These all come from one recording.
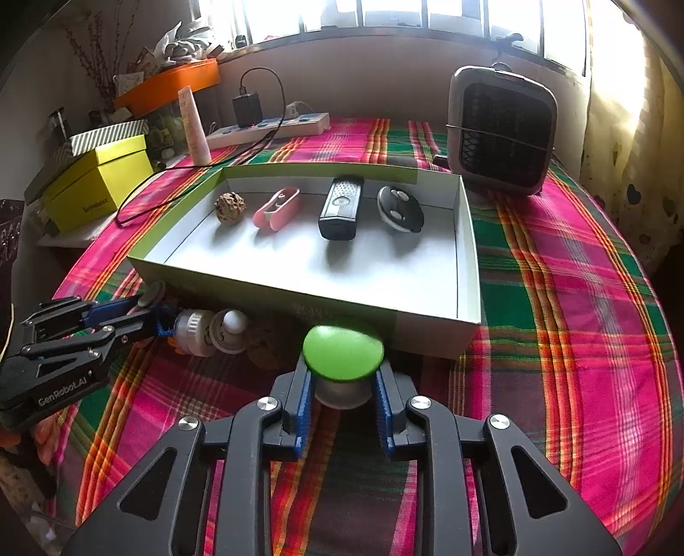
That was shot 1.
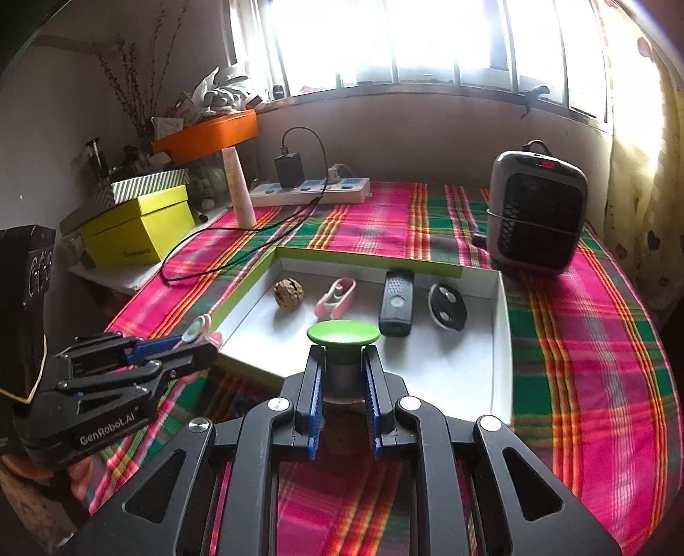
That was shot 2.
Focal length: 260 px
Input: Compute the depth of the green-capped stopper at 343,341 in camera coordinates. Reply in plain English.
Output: The green-capped stopper at 343,341 sits about 10.7 cm away.
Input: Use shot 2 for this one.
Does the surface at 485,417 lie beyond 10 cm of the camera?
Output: no
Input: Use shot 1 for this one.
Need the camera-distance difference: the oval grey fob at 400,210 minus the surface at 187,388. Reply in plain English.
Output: 5.9 cm more distance.
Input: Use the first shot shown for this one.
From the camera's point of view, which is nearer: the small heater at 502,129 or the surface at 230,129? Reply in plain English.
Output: Should be the small heater at 502,129.
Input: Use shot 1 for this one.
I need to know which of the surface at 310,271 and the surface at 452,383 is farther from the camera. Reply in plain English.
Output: The surface at 310,271, I'd say.
